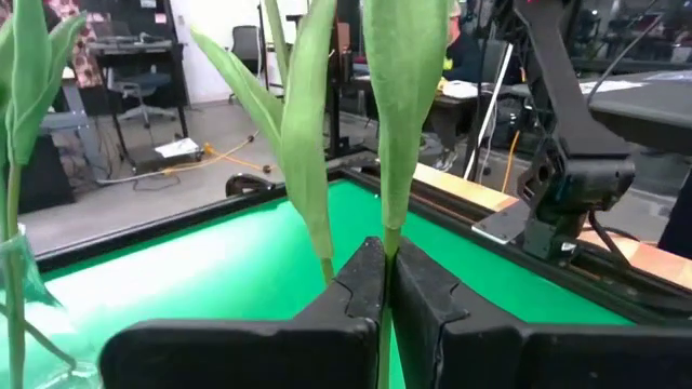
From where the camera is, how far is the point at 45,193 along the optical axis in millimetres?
2292

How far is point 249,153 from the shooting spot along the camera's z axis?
10.881 feet

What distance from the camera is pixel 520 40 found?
1.463 feet

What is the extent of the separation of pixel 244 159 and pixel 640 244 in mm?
3074

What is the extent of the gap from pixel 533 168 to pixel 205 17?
16.376 ft

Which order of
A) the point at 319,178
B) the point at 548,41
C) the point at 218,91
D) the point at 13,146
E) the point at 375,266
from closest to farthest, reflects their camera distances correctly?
the point at 375,266, the point at 319,178, the point at 13,146, the point at 548,41, the point at 218,91

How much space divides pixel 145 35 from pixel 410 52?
3055mm

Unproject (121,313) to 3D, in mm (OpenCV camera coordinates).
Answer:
(-230, 118, 351)

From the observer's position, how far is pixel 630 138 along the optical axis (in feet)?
1.894

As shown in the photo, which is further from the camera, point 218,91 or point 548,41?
point 218,91

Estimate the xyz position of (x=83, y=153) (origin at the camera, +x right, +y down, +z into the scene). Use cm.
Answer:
(-205.0, -33.7, 267.3)

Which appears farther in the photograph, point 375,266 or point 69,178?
point 69,178

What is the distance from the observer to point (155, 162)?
9.454 ft

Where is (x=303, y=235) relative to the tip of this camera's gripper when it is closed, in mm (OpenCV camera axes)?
(-75, 33, 382)

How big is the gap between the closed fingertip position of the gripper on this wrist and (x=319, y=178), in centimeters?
3.5

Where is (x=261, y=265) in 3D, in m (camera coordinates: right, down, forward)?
(-0.108, 0.083, 0.427)

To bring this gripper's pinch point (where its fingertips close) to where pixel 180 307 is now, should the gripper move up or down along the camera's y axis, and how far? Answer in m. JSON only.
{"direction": "down", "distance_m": 0.095}

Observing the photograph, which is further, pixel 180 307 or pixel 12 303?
pixel 180 307

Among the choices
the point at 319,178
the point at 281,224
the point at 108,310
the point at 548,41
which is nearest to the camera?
the point at 319,178

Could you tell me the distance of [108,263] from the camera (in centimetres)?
42.5

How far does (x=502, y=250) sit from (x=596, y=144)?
0.523ft

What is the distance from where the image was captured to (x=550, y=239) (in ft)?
1.292

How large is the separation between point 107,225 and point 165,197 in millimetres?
436

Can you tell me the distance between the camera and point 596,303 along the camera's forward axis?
0.368 m

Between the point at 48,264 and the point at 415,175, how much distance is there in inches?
21.99

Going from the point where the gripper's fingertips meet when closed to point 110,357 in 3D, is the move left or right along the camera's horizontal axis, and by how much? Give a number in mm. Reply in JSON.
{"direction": "left", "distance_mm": 34}

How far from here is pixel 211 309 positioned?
1.178 ft
